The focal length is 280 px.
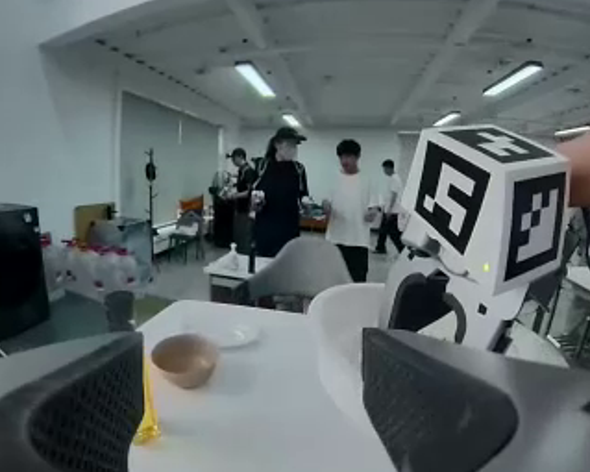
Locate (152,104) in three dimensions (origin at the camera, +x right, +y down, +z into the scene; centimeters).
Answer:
(-241.8, -222.4, 410.5)

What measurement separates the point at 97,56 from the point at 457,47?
4.591 meters

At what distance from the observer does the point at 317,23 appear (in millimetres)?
2592

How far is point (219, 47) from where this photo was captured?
316.6 centimetres

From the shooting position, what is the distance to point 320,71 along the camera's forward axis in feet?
13.303

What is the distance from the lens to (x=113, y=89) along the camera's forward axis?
126.06 inches

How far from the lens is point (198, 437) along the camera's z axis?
0.353 metres

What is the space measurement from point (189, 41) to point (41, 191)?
2628 mm

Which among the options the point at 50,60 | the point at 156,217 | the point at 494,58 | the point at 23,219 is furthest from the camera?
the point at 156,217

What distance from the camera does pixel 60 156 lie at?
2.596m

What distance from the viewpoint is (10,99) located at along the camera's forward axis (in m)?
1.812

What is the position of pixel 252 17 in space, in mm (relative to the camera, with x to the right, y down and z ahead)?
(-370, -2115, 2235)

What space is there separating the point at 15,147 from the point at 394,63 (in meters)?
4.983

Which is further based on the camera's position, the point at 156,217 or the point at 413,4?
the point at 156,217

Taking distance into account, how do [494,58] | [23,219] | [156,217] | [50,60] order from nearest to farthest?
1. [23,219]
2. [50,60]
3. [494,58]
4. [156,217]

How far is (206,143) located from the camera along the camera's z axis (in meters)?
6.029

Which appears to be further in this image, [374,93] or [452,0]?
[374,93]

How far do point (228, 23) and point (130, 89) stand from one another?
2030 millimetres

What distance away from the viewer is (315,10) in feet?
7.700

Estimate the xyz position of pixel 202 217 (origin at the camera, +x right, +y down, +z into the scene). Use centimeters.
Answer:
(-180.3, -34.2, 531.4)

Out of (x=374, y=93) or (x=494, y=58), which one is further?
(x=374, y=93)

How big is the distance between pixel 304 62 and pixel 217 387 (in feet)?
14.224

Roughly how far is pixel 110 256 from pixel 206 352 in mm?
2512
